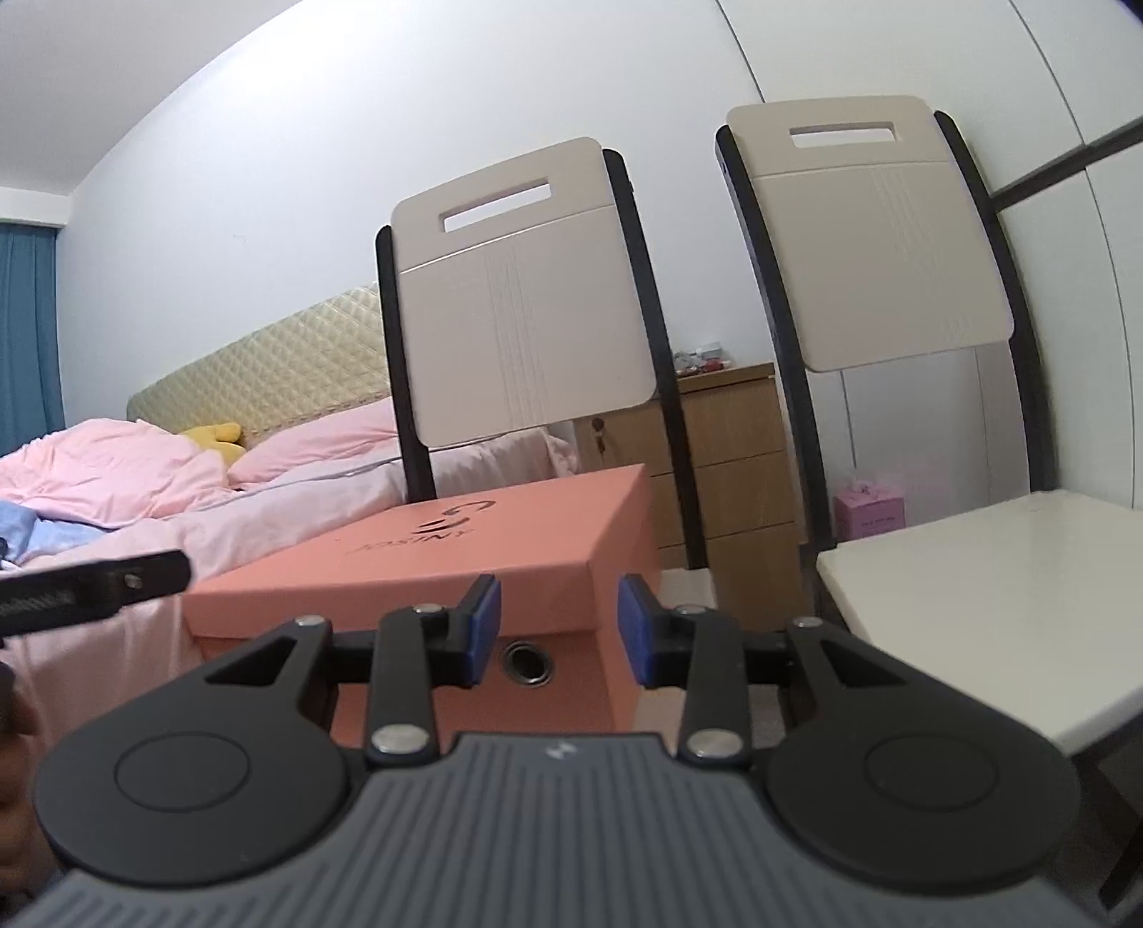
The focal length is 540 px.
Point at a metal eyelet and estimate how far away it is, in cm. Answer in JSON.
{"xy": [529, 661], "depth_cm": 24.1}
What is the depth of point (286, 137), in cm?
154.4
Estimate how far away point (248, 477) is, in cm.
107.8
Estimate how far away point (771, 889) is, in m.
0.033
